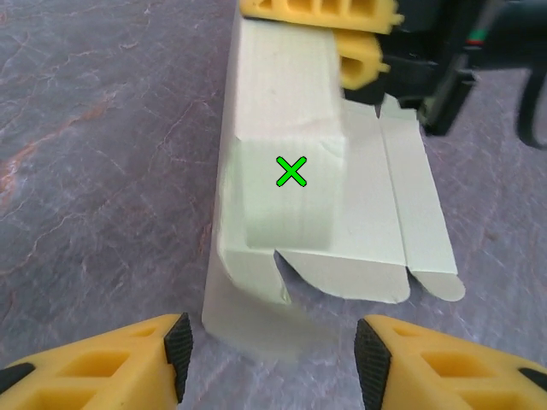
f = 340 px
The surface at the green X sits 48 mm from the gripper's fingertips.
